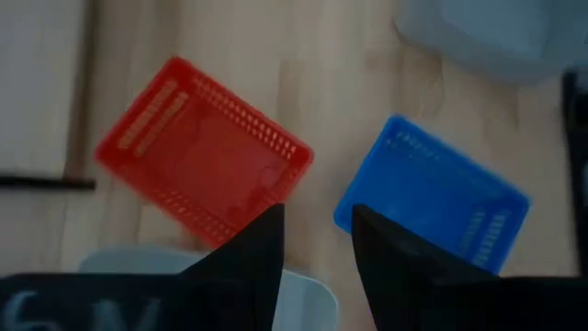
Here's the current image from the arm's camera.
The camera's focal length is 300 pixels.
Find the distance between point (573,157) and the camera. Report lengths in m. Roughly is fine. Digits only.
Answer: 0.34
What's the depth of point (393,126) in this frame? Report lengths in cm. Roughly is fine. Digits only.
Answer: 27
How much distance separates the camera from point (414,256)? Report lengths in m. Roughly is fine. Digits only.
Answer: 0.07
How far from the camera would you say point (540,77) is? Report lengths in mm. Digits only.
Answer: 319
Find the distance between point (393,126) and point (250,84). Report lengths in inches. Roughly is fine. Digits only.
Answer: 6
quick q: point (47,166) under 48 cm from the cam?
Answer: yep
